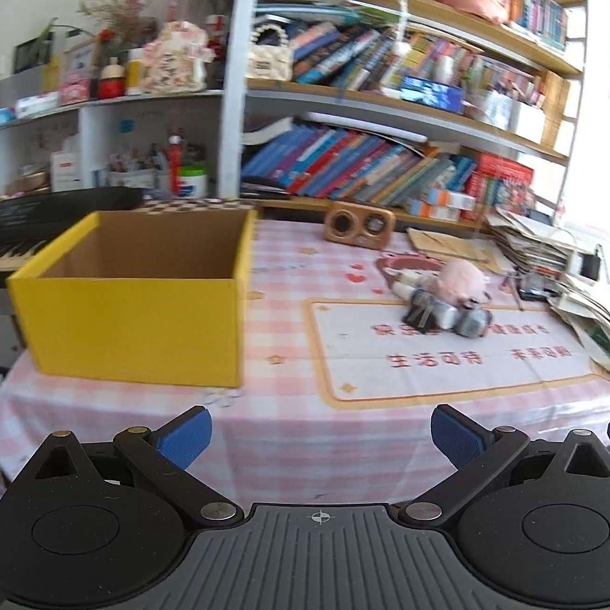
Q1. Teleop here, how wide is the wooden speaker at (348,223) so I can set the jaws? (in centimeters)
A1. 8.5 cm.

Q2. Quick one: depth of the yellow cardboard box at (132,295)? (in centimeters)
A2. 26.2 cm.

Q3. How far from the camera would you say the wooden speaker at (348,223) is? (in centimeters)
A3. 68.4 cm.

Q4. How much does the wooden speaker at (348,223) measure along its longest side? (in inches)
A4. 5.4 in.

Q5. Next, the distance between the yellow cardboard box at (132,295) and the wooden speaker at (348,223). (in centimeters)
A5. 50.5 cm.

